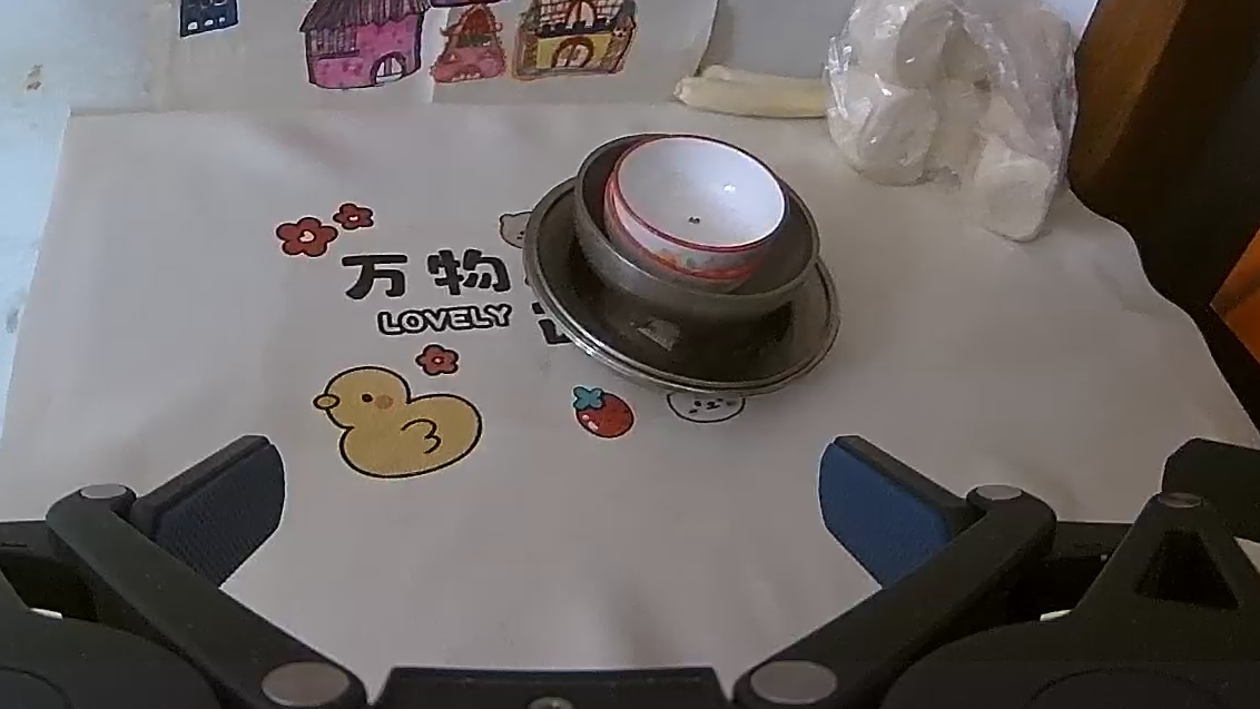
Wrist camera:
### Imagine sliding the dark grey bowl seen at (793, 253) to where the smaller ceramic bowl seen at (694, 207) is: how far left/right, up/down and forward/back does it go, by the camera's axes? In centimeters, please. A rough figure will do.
left: 5, up: 2, forward: 1

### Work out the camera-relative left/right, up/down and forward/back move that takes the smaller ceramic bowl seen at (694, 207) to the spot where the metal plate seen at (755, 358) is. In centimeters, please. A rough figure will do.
right: 3, down: 7, back: 3

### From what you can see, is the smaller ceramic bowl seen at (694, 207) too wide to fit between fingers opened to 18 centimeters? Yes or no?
no

